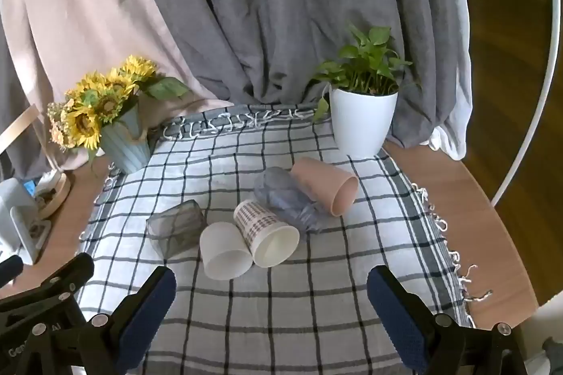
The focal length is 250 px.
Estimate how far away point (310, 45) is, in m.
0.473
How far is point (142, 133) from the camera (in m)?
0.520
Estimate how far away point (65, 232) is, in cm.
45.0
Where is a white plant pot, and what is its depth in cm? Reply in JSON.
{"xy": [362, 119], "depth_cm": 42.2}
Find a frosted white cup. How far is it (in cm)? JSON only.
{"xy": [225, 253], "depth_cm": 30.7}
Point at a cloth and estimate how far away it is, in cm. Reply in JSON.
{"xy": [295, 331], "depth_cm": 28.2}
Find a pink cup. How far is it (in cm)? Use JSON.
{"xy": [328, 184], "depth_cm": 36.8}
